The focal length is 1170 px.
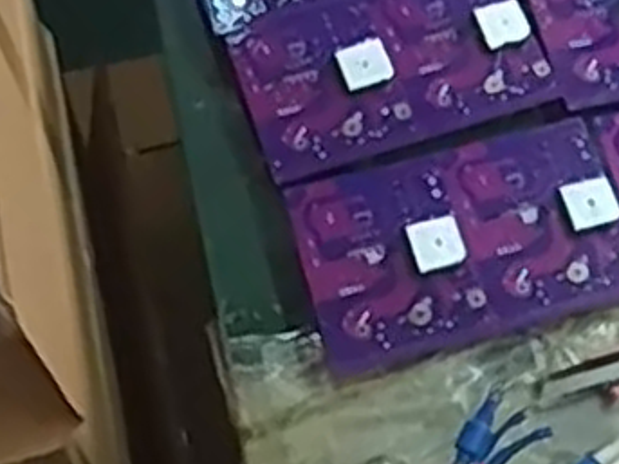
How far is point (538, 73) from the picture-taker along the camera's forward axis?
0.773m

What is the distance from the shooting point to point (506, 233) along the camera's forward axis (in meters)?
0.715

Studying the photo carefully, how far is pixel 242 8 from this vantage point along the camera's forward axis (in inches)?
32.05

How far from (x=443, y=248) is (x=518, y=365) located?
0.084 m

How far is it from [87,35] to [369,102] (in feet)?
4.813

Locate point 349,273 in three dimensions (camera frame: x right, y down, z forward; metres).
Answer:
(0.024, 0.025, 0.709)

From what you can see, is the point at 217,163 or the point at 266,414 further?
the point at 217,163

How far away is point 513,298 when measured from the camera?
69.8cm

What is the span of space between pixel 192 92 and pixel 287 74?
0.073 meters

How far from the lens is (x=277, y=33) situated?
31.65 inches

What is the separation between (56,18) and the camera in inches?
82.99

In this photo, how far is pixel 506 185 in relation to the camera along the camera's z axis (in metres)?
0.731

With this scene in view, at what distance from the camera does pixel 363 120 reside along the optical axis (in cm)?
76.2

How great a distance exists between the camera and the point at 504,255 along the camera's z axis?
0.709 meters

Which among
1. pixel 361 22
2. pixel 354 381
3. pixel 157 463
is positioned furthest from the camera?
pixel 157 463

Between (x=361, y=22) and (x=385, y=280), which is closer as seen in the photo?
(x=385, y=280)

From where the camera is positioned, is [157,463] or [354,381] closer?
[354,381]

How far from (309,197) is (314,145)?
0.040 meters

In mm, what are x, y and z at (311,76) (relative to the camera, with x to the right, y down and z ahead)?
(1, -104, 779)

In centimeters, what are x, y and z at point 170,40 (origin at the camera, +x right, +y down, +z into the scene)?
(-10.0, -13.7, 84.3)

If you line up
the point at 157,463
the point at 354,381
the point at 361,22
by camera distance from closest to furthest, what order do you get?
the point at 354,381 → the point at 361,22 → the point at 157,463

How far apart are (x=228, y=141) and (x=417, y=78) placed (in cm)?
13.5

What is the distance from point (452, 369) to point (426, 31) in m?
0.239
